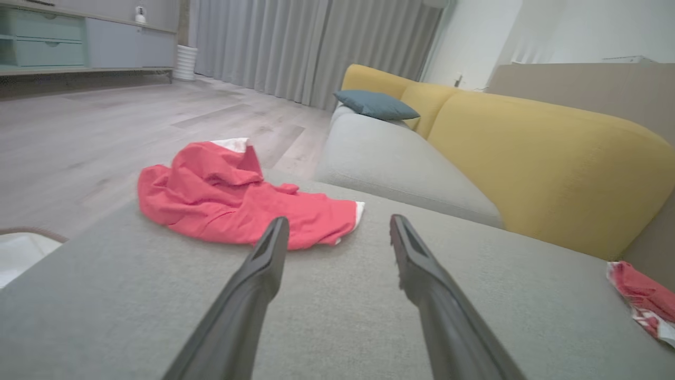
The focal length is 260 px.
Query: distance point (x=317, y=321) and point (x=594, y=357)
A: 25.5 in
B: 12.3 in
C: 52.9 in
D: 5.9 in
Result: B
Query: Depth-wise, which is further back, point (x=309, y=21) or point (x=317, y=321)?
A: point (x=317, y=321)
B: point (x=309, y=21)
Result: B
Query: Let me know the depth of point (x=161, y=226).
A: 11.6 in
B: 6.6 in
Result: A
